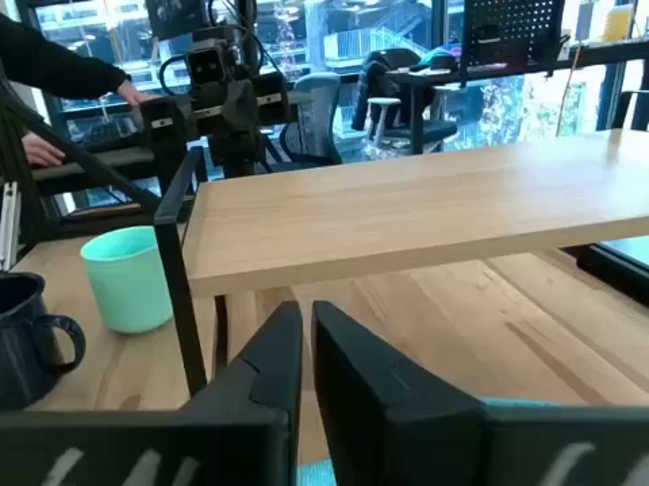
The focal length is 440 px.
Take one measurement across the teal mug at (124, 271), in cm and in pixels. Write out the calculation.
True size: about 11.6 cm
Opposite edges: (115, 231), (139, 333)
Size in pixels = sqrt((139 - 115)^2 + (333 - 231)^2) = 105 px
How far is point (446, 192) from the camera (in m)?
0.294
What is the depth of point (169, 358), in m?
0.403
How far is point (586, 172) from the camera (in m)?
0.303
